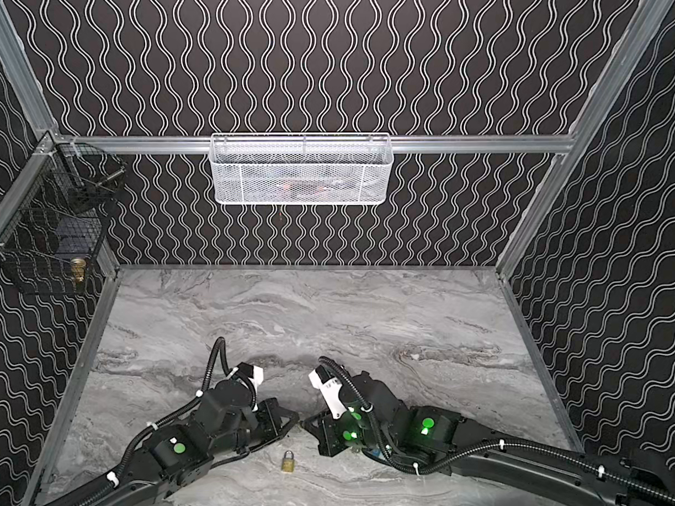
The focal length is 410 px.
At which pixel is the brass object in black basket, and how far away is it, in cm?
(78, 263), 82.4 cm
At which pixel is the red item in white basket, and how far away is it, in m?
(288, 185), 0.973 m
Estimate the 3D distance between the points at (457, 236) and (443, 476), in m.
0.814
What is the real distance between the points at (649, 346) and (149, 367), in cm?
103.2
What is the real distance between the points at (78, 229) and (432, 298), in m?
0.920
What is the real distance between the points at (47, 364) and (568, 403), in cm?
122.1
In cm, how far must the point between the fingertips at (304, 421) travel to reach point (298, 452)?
15.2
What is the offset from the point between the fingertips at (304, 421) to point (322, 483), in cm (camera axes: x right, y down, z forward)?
4.1, 14.9, 8.0
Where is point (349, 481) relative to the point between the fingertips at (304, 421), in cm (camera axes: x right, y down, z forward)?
9.5, 14.7, 8.3
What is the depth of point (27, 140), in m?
0.878
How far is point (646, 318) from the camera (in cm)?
75.0
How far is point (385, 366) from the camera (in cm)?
101.9
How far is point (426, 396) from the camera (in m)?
0.963
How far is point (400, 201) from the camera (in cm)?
109.3
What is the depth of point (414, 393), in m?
0.971
